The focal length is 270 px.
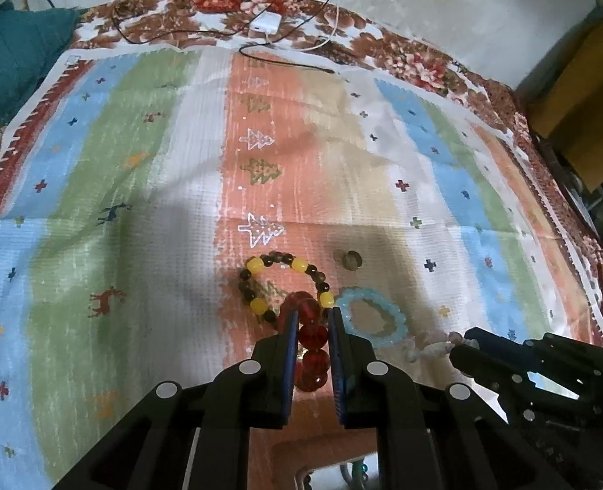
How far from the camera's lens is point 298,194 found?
28.5cm

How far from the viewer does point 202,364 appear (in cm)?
17.7

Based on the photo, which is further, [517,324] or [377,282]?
[517,324]

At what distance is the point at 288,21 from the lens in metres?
0.54

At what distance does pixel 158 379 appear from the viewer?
160 millimetres

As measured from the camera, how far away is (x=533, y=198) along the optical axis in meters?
0.55

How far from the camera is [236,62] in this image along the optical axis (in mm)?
384

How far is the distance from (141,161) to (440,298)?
36.3cm

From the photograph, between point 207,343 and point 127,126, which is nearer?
point 207,343

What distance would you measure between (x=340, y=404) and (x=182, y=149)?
29.1 cm

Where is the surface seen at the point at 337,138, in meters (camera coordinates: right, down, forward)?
(0.049, -0.150, 0.357)

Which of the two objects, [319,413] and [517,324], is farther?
[517,324]

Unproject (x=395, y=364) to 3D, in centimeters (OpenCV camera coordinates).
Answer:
(8.6, 11.0, 22.1)

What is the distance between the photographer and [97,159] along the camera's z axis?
23.1 centimetres

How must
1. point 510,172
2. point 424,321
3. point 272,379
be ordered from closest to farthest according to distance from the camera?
1. point 272,379
2. point 424,321
3. point 510,172

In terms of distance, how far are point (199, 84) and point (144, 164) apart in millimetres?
178

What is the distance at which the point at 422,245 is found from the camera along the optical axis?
0.991ft

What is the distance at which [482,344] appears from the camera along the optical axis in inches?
5.55

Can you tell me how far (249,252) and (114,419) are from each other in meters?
0.18

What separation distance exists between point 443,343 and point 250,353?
5.56 inches

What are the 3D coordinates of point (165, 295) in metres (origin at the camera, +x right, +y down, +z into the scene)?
(-0.109, 0.039, 0.195)

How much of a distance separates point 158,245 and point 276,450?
0.633 feet

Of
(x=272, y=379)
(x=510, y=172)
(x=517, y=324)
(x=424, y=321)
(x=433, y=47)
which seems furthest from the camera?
(x=433, y=47)
